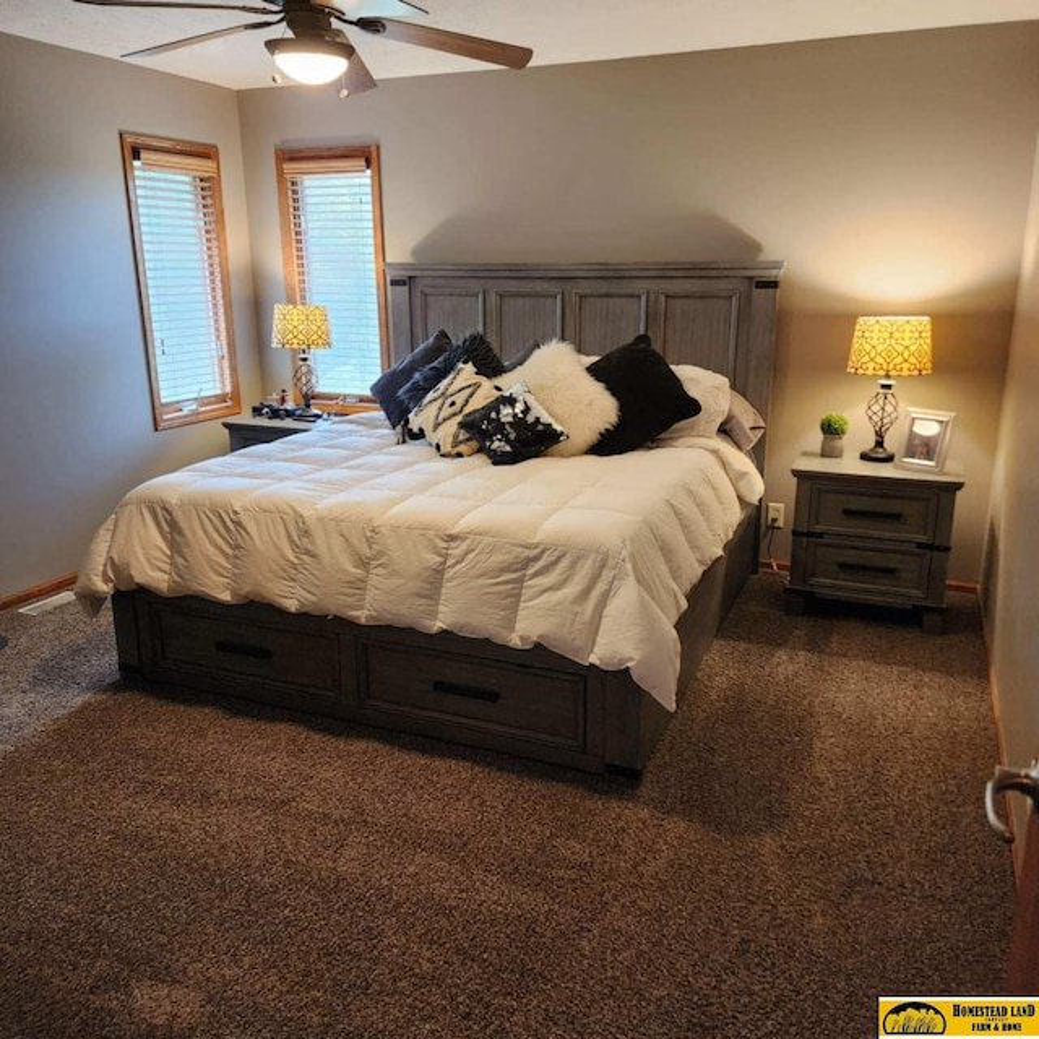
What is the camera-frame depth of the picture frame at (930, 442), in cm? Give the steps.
Edge pixels: (932, 410), (920, 467)
Physical span parallel to the image plane ≈ 25.3 cm
Span in pixels = √((932 − 920)² + (467 − 410)²) = 58 px
Focal length ≈ 880 px
Depth = focal length × physical span ÷ span in pixels = 880 × 25.3 ÷ 58 = 383.9 cm
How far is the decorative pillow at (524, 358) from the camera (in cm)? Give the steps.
Edge pixels: (505, 371), (540, 343)
Physical span parallel to the image plane ≈ 21.9 cm
Span in pixels = √((540 − 505)² + (371 − 343)²) = 45 px
Depth = focal length × physical span ÷ span in pixels = 880 × 21.9 ÷ 45 = 428.3 cm
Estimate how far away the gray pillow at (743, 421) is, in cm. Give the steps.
Edge pixels: (729, 397), (765, 432)
Physical span parallel to the image plane ≈ 23.2 cm
Span in pixels = √((765 − 729)² + (432 − 397)²) = 50 px
Depth = focal length × physical span ÷ span in pixels = 880 × 23.2 ÷ 50 = 408.3 cm
